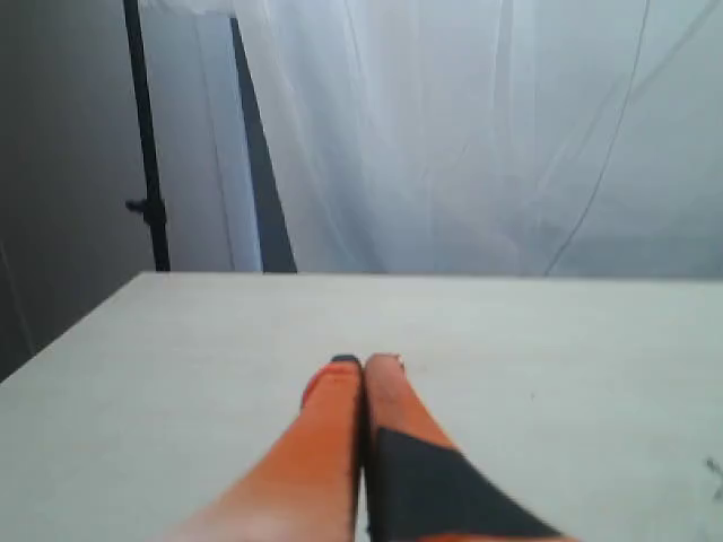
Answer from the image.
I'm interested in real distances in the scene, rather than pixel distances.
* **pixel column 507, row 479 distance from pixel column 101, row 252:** 109.5 centimetres
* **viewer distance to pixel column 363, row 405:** 9.7 centimetres
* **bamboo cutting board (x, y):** not in this picture
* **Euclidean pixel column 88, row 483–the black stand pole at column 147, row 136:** 51.7 centimetres
